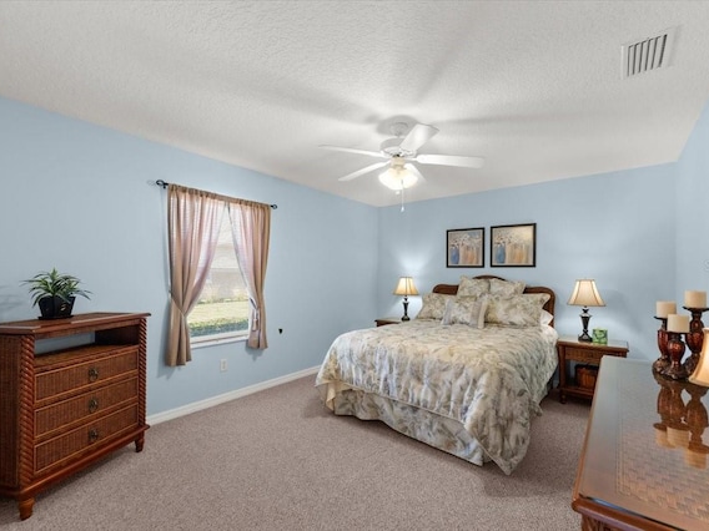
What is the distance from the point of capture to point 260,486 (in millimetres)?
2212

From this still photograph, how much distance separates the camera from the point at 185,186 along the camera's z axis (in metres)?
3.48

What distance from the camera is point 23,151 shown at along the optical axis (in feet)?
8.46

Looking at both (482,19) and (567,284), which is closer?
(482,19)

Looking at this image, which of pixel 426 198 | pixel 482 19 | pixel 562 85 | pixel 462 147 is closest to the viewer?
pixel 482 19

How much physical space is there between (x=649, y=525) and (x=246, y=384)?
12.6 feet

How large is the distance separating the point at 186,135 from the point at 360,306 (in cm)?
340

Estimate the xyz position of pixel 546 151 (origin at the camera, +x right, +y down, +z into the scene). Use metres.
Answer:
(1.83, -1.09, 3.23)

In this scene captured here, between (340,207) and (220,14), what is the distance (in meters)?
3.55

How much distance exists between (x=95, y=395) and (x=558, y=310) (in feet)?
14.8

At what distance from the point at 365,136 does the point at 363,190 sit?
1.84 metres

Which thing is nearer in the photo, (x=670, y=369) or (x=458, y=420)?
(x=670, y=369)

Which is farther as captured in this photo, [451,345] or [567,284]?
[567,284]

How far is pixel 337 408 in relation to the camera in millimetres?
3281

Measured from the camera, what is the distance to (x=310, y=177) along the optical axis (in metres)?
4.28

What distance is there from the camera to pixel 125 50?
1972mm

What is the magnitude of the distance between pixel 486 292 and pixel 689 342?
8.64 feet

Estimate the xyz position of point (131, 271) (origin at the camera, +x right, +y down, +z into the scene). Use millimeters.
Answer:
(-1932, 48, 3115)

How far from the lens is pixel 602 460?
0.91m

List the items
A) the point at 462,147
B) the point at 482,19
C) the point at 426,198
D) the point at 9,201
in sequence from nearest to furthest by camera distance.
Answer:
the point at 482,19 → the point at 9,201 → the point at 462,147 → the point at 426,198

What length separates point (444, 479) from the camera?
88.8 inches

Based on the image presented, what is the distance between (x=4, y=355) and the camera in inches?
81.1

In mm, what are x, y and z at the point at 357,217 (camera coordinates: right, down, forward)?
(63, -759, 5490)
